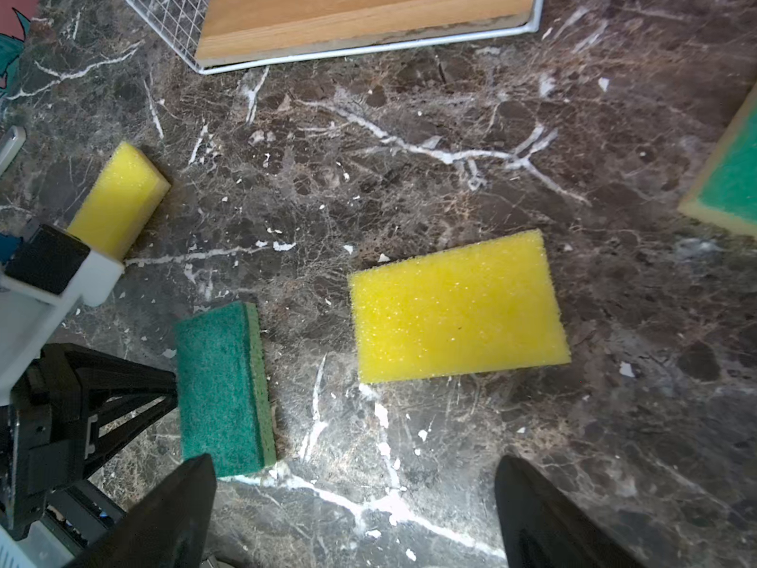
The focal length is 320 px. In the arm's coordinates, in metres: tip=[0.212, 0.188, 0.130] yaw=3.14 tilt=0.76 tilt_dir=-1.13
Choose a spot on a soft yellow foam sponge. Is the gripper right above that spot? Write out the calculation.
Soft yellow foam sponge: pixel (452, 312)
Going straight down, the gripper lands at: (420, 416)
Offset right in the picture ≈ 0.026 m
Offset up in the picture ≈ 0.057 m
Picture right, in the arm's axes = (cos(yaw), sin(yaw)) = (cos(3.14), sin(3.14)) = (-1.000, 0.002)
Picture up, in the arm's axes = (-sin(yaw), cos(yaw)) = (-0.002, -1.000)
Move = offset right × picture right + offset up × picture up = 0.026 × (-1.000, 0.002) + 0.057 × (-0.002, -1.000) = (-0.026, -0.057) m
Target = tip + move = (0.212, 0.188) + (-0.026, -0.057) = (0.186, 0.131) m
Distance to move = √((-0.026)² + (-0.057)²) = 0.063 m
Lined up (within 0.02 m)? 0.063 ≥ 0.02, so no
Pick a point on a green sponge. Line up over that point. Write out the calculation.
Green sponge: pixel (224, 411)
Going straight down, the gripper lands at: (420, 416)
Offset right in the picture ≈ -0.139 m
Offset up in the picture ≈ 0.000 m
Picture right, in the arm's axes = (cos(yaw), sin(yaw)) = (cos(3.14), sin(3.14)) = (-1.000, 0.002)
Picture up, in the arm's axes = (-sin(yaw), cos(yaw)) = (-0.002, -1.000)
Move = offset right × picture right + offset up × picture up = -0.139 × (-1.000, 0.002) + 0.000 × (-0.002, -1.000) = (0.139, 0.000) m
Target = tip + move = (0.212, 0.188) + (0.139, 0.000) = (0.351, 0.188) m
Distance to move = √(0.139² + 0.000²) = 0.139 m
Lined up before the move (within 0.02 m)? 0.139 ≥ 0.02, so no
